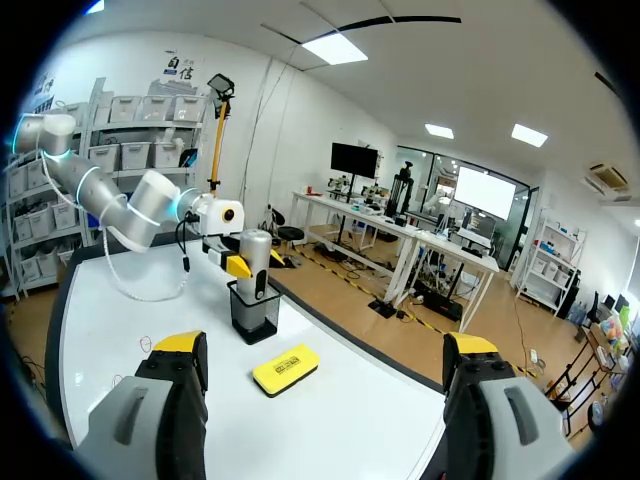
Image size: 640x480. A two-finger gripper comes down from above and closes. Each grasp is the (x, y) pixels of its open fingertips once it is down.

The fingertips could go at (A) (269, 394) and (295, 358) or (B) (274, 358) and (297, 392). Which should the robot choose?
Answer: B

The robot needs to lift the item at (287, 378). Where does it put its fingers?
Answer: [[266, 358], [302, 393]]

